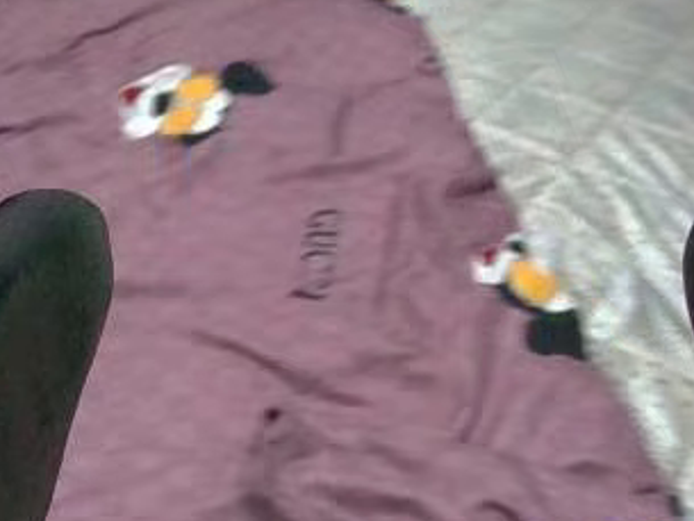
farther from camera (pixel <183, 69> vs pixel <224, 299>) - Pixel <183, 69>
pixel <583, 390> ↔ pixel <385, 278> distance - 13.9 cm
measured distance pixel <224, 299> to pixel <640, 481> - 25.7 cm
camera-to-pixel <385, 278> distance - 59.0 cm
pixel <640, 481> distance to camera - 48.8 cm
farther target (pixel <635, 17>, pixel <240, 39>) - Pixel <635, 17>
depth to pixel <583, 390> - 52.7 cm
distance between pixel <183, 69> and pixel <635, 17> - 48.8 cm
